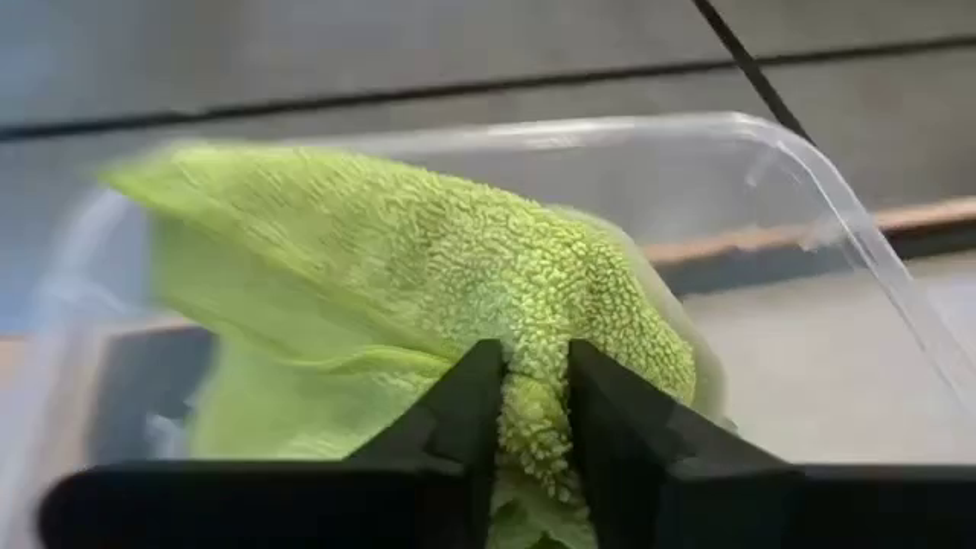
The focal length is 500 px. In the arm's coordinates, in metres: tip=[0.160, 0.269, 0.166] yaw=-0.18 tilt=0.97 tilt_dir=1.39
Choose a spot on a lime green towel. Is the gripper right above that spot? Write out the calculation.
Lime green towel: at (532, 435)
Going straight down, the gripper lands at: (537, 365)
Gap right in the image ~ -0.002 m
Gap up in the image ~ -0.021 m
Image right, in the arm's axes = (cos(yaw), sin(yaw)) = (cos(-0.18), sin(-0.18)) = (0.984, -0.179)
Image up, in the arm's axes = (-sin(yaw), cos(yaw)) = (0.179, 0.984)
Move = gap right * image right + gap up * image up = -0.002 * (0.984, -0.179) + (-0.021) * (0.179, 0.984) = (-0.006, -0.020) m
New position = tip + move = (0.160, 0.269) + (-0.006, -0.020) = (0.154, 0.249) m
Length of the move = sqrt((-0.006)**2 + (-0.020)**2) = 0.021 m
Lined up (within 0.02 m)? 0.021 >= 0.02, so no
